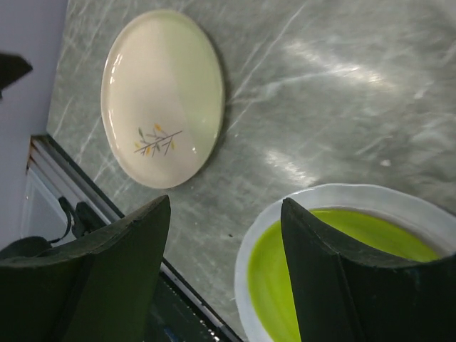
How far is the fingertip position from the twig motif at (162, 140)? 22.3 cm
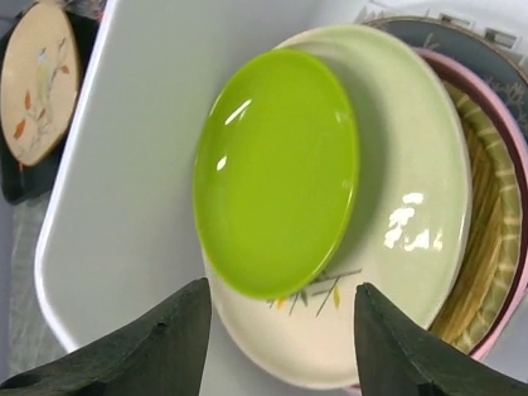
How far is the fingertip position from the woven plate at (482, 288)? 12.6 cm
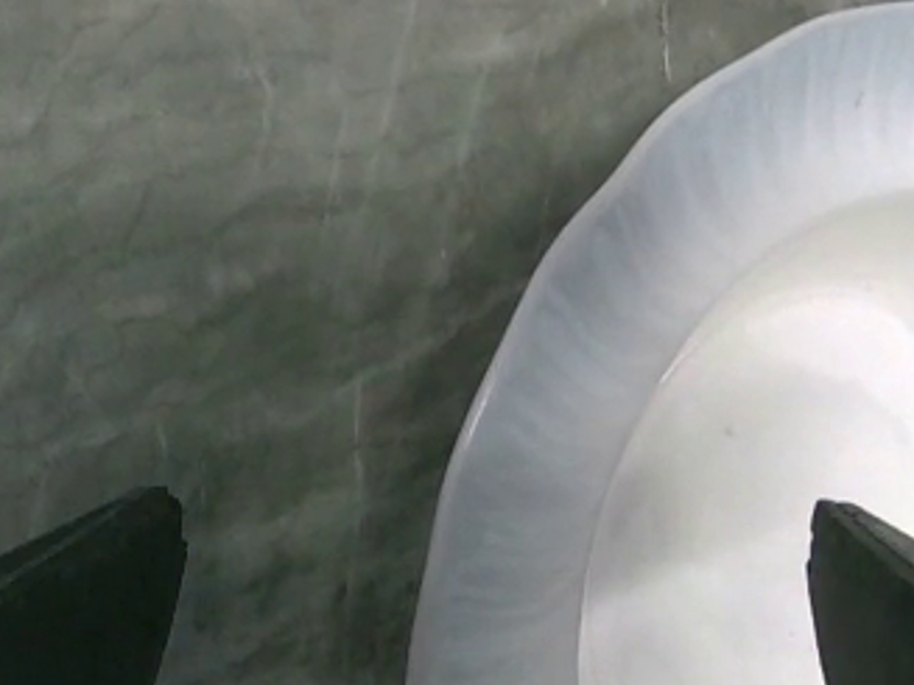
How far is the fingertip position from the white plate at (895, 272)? 11.0 cm
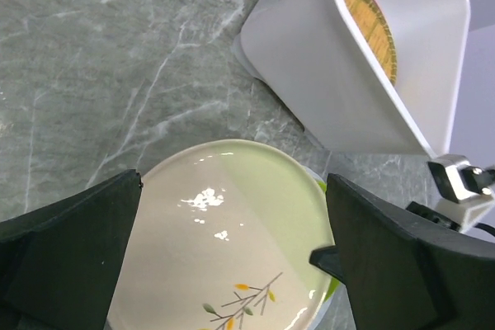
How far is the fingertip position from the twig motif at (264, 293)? 20.3 cm
